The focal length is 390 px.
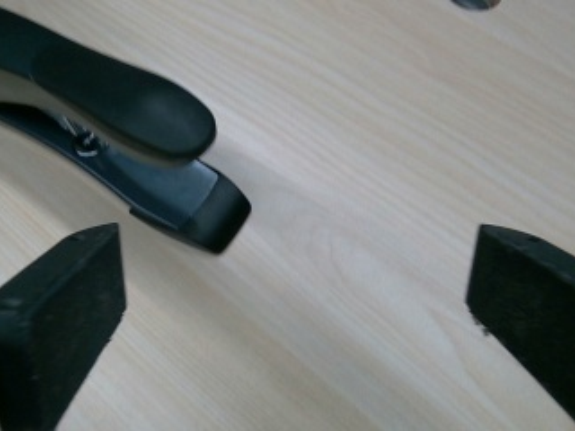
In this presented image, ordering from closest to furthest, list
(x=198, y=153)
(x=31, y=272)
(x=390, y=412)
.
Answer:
1. (x=31, y=272)
2. (x=198, y=153)
3. (x=390, y=412)

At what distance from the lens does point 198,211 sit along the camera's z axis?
226 millimetres

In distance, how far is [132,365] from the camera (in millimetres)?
204

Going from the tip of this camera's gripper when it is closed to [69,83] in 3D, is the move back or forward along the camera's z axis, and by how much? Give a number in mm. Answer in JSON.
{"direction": "forward", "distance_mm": 48}

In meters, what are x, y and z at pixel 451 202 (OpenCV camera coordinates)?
(0.105, -0.009, 0.257)

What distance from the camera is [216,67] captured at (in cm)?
28.6

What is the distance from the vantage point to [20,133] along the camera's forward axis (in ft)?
0.81

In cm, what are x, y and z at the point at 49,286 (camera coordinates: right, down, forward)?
(-4.0, 1.2, 6.2)

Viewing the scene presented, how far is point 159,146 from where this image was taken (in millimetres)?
152

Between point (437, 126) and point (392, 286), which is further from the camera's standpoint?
point (437, 126)

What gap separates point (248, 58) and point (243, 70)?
0.042 feet

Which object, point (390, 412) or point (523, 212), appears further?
point (523, 212)

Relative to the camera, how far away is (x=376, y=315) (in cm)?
22.5

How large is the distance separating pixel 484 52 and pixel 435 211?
14.6 centimetres

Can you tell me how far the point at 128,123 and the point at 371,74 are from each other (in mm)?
200

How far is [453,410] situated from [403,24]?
0.905 feet

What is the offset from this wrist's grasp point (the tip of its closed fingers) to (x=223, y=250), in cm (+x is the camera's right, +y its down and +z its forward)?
(-4.0, 1.5, 12.0)

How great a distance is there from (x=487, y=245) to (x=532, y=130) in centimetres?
24.1

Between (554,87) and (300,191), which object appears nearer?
(300,191)

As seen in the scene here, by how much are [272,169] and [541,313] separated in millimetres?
195

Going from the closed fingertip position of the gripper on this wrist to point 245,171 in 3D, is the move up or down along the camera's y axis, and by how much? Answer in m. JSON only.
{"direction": "up", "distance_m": 0.035}

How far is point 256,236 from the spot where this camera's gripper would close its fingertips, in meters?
0.13

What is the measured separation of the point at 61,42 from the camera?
0.567 ft

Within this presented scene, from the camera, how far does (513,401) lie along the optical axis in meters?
0.21

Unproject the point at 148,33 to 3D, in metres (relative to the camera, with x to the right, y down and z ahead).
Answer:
(-0.108, -0.141, 0.294)

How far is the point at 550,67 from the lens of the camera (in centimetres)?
30.8

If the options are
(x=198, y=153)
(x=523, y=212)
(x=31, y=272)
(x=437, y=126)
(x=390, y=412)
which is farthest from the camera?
(x=437, y=126)
